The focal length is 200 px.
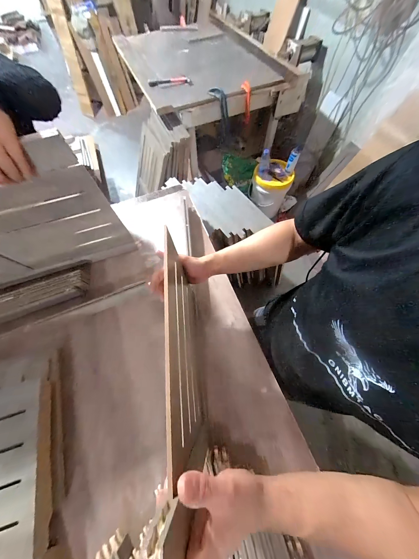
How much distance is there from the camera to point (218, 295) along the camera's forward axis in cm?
68.2

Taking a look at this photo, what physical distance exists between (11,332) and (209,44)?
2.139 meters

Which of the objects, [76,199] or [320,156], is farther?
[320,156]

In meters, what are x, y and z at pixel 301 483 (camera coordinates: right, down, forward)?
(0.116, 0.257, 0.254)

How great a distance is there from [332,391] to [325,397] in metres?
0.018

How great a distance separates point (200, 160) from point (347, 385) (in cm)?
176.9

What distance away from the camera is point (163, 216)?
812mm

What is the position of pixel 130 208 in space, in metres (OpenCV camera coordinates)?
(-0.313, -0.280, 0.794)

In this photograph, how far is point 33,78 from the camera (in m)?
0.425

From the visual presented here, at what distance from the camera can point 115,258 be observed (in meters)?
0.620

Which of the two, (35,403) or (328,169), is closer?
(35,403)

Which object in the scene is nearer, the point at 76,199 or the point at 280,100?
the point at 76,199

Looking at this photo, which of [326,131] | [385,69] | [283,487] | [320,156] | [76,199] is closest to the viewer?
[283,487]

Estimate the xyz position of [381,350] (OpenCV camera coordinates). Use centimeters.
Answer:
(20.4, 8.4, 23.8)

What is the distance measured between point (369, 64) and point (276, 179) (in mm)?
685

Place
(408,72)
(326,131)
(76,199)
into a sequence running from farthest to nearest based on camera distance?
(326,131), (408,72), (76,199)

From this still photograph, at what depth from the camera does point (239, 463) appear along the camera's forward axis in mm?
428

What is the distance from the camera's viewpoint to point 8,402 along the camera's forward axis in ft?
1.462

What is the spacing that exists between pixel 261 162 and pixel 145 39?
1.266 meters

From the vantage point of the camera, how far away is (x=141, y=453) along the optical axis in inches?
18.35

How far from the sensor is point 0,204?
386 mm

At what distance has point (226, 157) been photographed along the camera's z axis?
170.0 cm

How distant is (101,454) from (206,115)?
5.272ft
